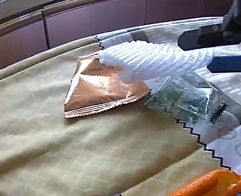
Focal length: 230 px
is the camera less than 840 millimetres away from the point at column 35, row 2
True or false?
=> True.
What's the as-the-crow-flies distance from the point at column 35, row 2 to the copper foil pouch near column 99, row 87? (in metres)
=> 0.386 metres.
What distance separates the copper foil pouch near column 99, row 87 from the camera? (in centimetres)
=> 23.4 centimetres.
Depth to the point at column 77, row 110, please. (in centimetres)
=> 21.8 centimetres.
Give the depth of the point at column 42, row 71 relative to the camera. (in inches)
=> 11.5 inches.
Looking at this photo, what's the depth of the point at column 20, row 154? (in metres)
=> 0.177 metres.
